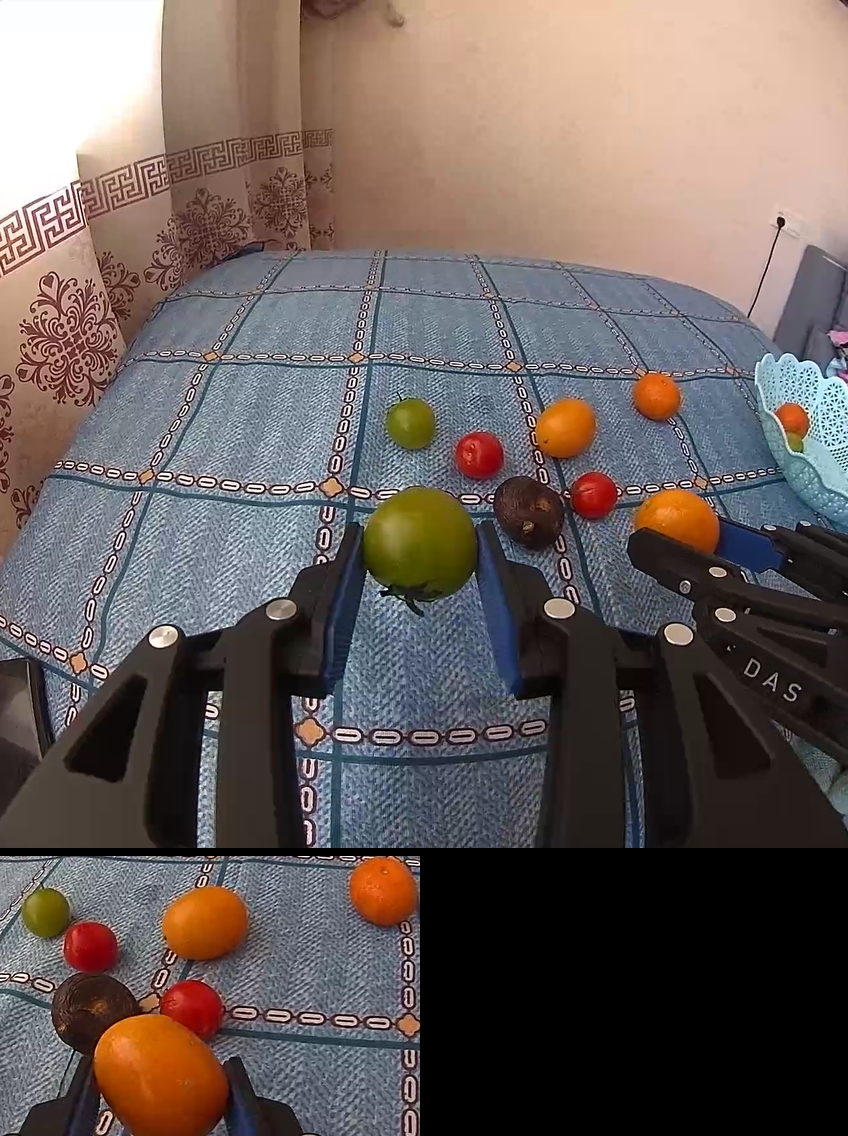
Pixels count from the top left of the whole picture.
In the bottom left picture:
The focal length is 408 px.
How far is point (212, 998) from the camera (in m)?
0.174
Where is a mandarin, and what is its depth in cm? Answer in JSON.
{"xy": [383, 890], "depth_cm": 18.5}
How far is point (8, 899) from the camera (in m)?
0.290
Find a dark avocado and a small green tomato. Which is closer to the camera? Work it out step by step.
Dark avocado: pixel (91, 1010), depth: about 17.8 cm
Small green tomato: pixel (46, 911), depth: about 23.5 cm
Compare the depths: 17.8 < 23.5
Closer: dark avocado
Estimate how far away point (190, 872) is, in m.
0.267
